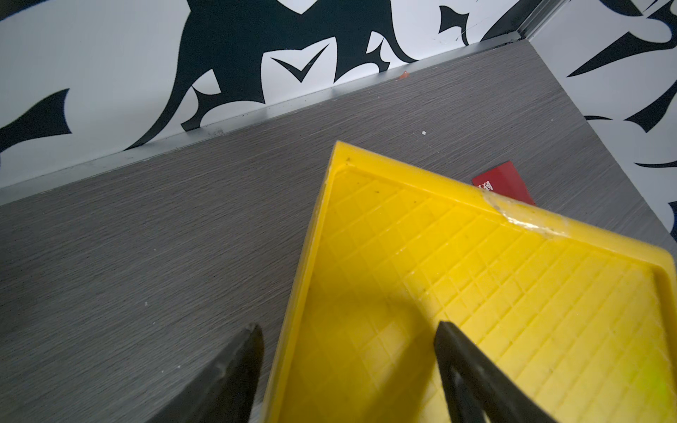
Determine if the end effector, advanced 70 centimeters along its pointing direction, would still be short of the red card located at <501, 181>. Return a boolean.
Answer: false
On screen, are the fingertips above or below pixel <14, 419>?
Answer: above
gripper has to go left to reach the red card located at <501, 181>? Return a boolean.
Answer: false
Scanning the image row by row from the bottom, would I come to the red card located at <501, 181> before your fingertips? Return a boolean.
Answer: false
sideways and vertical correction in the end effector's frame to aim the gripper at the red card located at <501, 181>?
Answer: right by 27.4 centimeters; down by 6.6 centimeters
